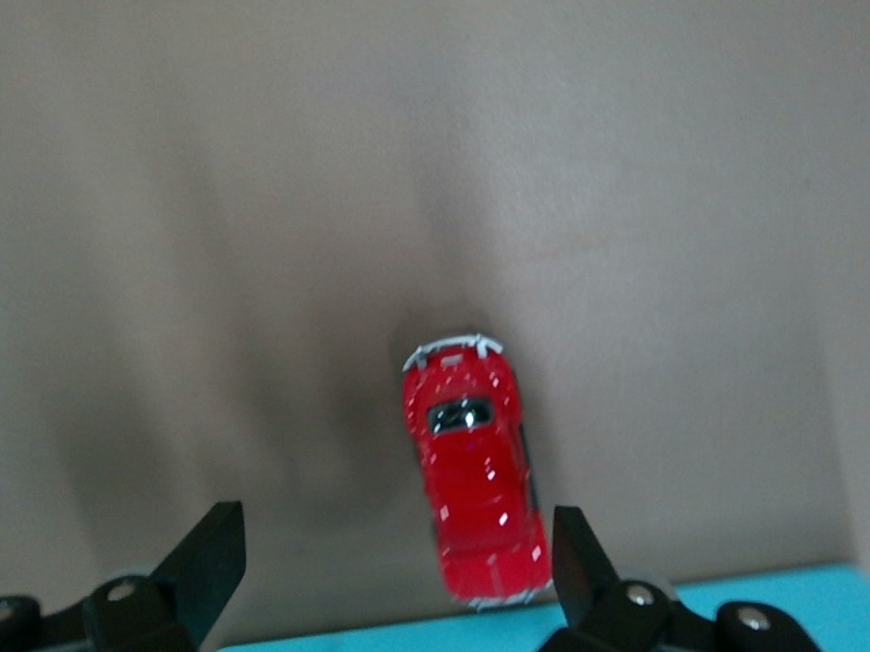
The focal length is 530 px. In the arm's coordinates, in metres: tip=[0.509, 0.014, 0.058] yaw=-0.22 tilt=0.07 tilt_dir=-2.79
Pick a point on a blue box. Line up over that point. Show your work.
Blue box: pixel (496, 632)
Spot straight below the gripper: (415, 469)
Error right in the picture ≈ 0.032 m
Error up in the picture ≈ -0.083 m
Picture right, in the arm's axes = (cos(yaw), sin(yaw)) = (cos(-0.22), sin(-0.22)) = (0.976, -0.218)
Picture up, in the arm's axes = (-sin(yaw), cos(yaw)) = (0.218, 0.976)
Move = error right * picture right + error up * picture up = 0.032 * (0.976, -0.218) + (-0.083) * (0.218, 0.976) = (0.013, -0.088) m
Target = tip + move = (0.509, 0.014) + (0.013, -0.088) = (0.522, -0.074) m
Length of the move = sqrt(0.013^2 + (-0.088)^2) = 0.089 m
Lined up to begin with (within 0.02 m)? 0.089 >= 0.02, so no
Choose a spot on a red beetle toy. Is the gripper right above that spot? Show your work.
Red beetle toy: pixel (473, 484)
Spot straight below the gripper: (415, 469)
Error right in the picture ≈ 0.022 m
Error up in the picture ≈ -0.002 m
Picture right, in the arm's axes = (cos(yaw), sin(yaw)) = (cos(-0.22), sin(-0.22)) = (0.976, -0.218)
Picture up, in the arm's axes = (-sin(yaw), cos(yaw)) = (0.218, 0.976)
Move = error right * picture right + error up * picture up = 0.022 * (0.976, -0.218) + (-0.002) * (0.218, 0.976) = (0.021, -0.007) m
Target = tip + move = (0.509, 0.014) + (0.021, -0.007) = (0.530, 0.007) m
Length of the move = sqrt(0.021^2 + (-0.007)^2) = 0.022 m
Lined up (within 0.02 m)? 0.022 >= 0.02, so no
